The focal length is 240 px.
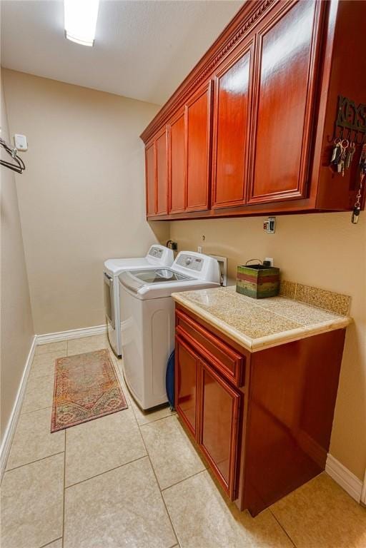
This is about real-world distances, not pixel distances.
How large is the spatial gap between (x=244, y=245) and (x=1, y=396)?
1842 mm

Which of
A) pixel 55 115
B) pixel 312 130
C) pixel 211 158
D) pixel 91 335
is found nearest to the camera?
pixel 312 130

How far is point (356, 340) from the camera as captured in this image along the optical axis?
1.10m

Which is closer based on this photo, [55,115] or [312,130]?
[312,130]

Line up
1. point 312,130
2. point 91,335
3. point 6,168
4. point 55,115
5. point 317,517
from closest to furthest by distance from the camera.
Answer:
1. point 312,130
2. point 317,517
3. point 6,168
4. point 55,115
5. point 91,335

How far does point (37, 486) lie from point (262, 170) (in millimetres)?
1929

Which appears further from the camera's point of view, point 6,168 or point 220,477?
point 6,168

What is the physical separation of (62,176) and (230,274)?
2020 millimetres

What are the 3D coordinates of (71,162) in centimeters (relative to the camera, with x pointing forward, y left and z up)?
(249, 117, 118)

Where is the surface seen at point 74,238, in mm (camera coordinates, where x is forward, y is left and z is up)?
(2617, 1202, 393)

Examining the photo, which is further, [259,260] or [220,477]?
[259,260]

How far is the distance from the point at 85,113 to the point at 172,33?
1225 millimetres

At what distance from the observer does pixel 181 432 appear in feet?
4.98

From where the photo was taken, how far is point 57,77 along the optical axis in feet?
7.35

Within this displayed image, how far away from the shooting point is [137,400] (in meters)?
1.73

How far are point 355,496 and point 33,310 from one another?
290 cm

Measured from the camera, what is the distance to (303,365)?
1.03 meters

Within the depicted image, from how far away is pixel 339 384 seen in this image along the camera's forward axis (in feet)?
3.93

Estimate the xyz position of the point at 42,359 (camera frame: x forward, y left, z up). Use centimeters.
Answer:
(235, 140, -85)

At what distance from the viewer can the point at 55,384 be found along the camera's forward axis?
199cm

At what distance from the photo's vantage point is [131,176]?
278 centimetres

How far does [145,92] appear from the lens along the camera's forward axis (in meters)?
2.48

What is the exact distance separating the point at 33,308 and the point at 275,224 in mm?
2526
